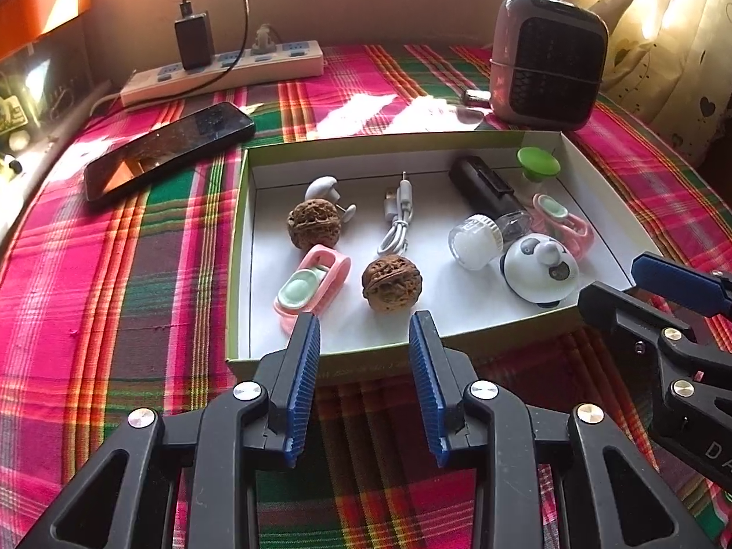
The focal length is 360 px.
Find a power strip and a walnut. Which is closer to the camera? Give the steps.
Power strip: at (296, 60), depth ≈ 37.4 cm
Walnut: at (390, 280), depth ≈ 16.5 cm
Depths: 16.5 < 37.4
Closer: walnut
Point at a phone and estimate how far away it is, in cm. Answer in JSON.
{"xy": [216, 128], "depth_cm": 28.5}
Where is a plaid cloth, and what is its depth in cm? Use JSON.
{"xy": [106, 314], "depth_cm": 16.9}
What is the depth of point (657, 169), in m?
0.299
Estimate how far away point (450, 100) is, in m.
0.355
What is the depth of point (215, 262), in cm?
20.0
